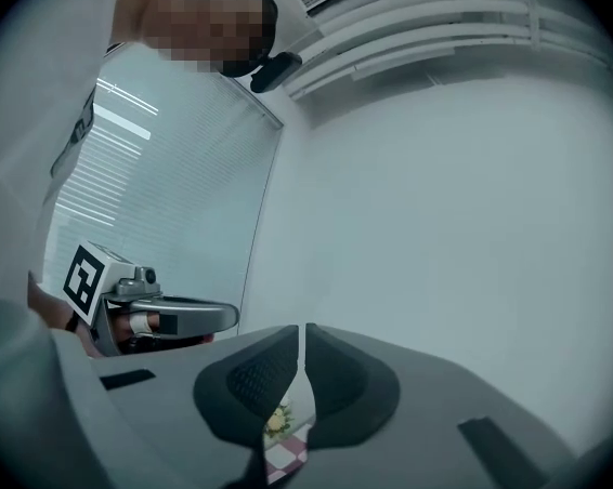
Check whether the distance from the camera to the spot at pixel (x=401, y=309) is below 40cm.
[A] No [B] Yes
Answer: A
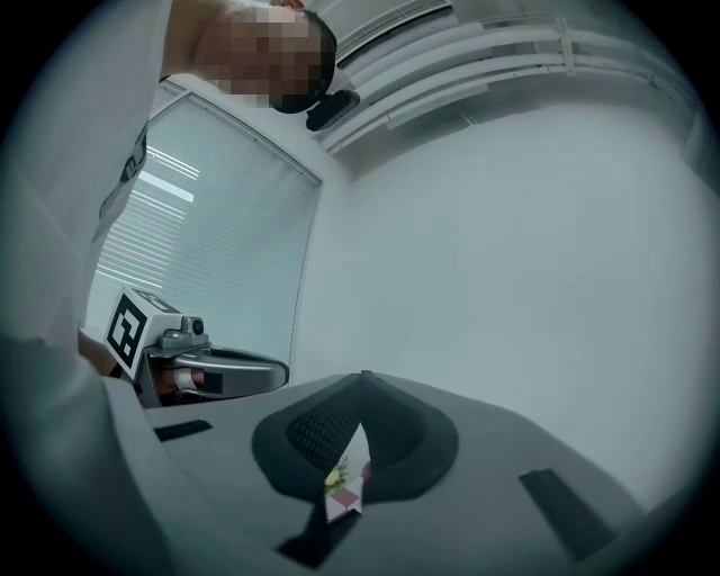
Check whether the distance from the camera to the spot at pixel (x=210, y=259) is below 43cm.
[A] No [B] Yes
Answer: A
